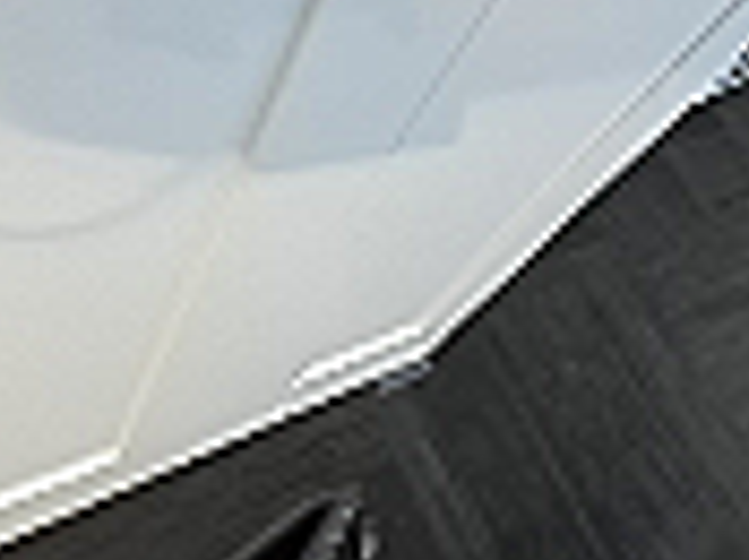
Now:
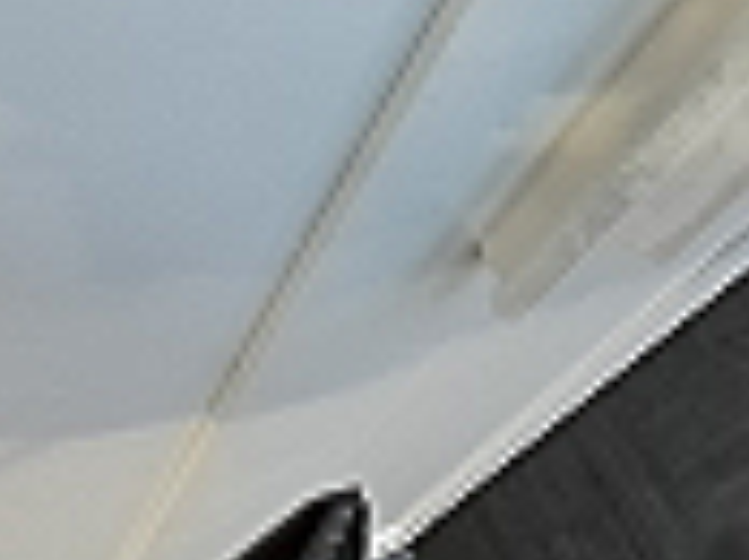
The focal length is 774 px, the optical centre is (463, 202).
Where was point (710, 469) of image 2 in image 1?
[703, 313]
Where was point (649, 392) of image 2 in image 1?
[650, 243]
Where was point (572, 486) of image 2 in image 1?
[575, 320]
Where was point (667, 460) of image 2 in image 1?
[663, 303]
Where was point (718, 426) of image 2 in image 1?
[713, 277]
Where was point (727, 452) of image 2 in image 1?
[720, 299]
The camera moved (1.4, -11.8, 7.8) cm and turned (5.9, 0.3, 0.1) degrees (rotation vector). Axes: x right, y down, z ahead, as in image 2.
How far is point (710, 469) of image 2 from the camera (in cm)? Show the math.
Same point in image 1: (703, 313)
Lens distortion: small
With the camera's turn undone = (703, 313) rotated by (-5.9, -0.3, -0.1) degrees = (704, 395)
Disparity in y = 395 − 469 = -74 px
Pixels from centre = 395 − 202 = 193 px
Depth = (focal length × move down − pixels from centre × move ahead) ÷ disparity = (774 × (-11.8) − 193 × 7.8) ÷ (-74) = (-9133.2 − 1505.4) ÷ (-74) = -10638.6 ÷ (-74) = 143.8 cm
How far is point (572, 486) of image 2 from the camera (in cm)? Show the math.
Same point in image 1: (575, 320)
Lens distortion: small
With the camera's turn undone = (575, 320) rotated by (-5.9, -0.3, -0.1) degrees = (573, 403)
Disparity in y = 403 − 486 = -83 px
Pixels from centre = 403 − 202 = 201 px
Depth = (focal length × move down − pixels from centre × move ahead) ÷ disparity = (774 × (-11.8) − 201 × 7.8) ÷ (-83) = (-9133.2 − 1567.8) ÷ (-83) = -10701 ÷ (-83) = 128.9 cm
